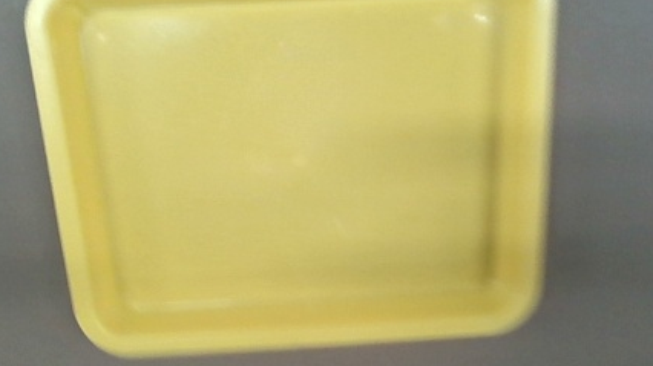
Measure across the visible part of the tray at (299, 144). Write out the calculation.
Real span ≈ 33.9 cm
Edges: (50, 164), (548, 139)
Span in the image = √((548 − 50)² + (164 − 139)²) = 499 px
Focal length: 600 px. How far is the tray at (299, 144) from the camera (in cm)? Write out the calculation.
Distance from the camera = focal length × real span ÷ span in the image = 600 × 33.9 ÷ 499 = 40.8 cm
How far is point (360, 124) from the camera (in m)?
0.42
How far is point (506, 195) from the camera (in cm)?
43.1
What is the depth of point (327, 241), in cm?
44.3
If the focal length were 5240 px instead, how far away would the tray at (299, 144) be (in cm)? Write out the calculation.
Distance from the camera = focal length × real span ÷ span in the image = 5240 × 33.9 ÷ 499 = 356.0 cm
